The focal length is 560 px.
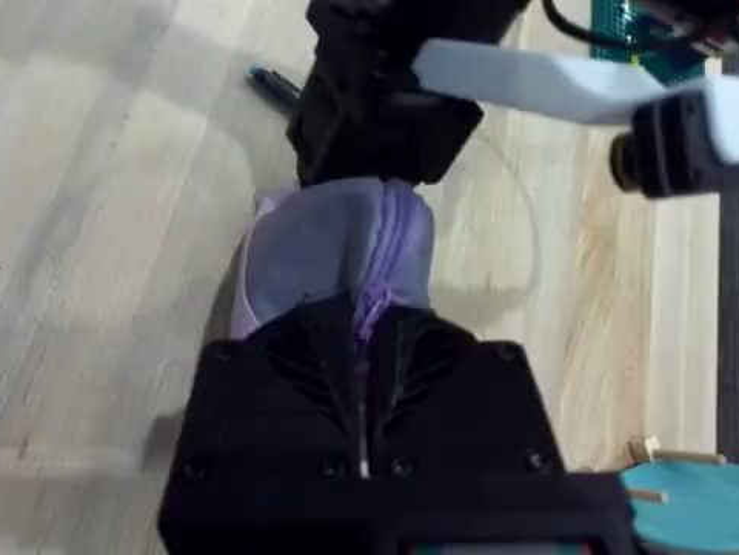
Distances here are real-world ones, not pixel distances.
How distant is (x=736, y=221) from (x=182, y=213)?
2267mm

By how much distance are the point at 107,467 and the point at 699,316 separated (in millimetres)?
518

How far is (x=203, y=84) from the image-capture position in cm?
38.0

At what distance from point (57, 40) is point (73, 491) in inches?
10.56

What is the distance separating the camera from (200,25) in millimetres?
388

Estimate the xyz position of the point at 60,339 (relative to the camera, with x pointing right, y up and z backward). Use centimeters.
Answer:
(-17.3, -3.5, -31.2)

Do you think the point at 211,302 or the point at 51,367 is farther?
the point at 211,302

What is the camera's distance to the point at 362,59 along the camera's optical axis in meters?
0.23

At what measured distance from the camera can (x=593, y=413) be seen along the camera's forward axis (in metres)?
0.46

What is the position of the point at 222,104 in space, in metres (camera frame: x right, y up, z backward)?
(-0.101, 0.119, -0.383)

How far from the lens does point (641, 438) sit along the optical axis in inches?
18.38

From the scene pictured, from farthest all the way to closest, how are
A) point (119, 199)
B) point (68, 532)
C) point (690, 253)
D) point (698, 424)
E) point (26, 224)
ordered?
point (690, 253) → point (698, 424) → point (119, 199) → point (26, 224) → point (68, 532)

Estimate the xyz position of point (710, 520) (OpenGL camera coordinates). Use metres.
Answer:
(0.219, -0.156, -0.367)

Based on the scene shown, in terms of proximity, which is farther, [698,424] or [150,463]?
[698,424]

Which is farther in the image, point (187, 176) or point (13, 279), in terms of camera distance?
point (187, 176)

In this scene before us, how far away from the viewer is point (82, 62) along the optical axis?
34.9 centimetres

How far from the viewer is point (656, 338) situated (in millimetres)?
510

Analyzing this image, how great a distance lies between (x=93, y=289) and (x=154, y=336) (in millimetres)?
44

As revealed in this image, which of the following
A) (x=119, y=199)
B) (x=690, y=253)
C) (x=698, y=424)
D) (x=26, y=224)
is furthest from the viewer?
(x=690, y=253)

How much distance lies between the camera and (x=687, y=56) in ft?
1.98

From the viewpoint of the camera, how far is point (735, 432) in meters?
1.84

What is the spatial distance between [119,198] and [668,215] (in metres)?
0.49

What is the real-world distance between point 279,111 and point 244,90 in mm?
28
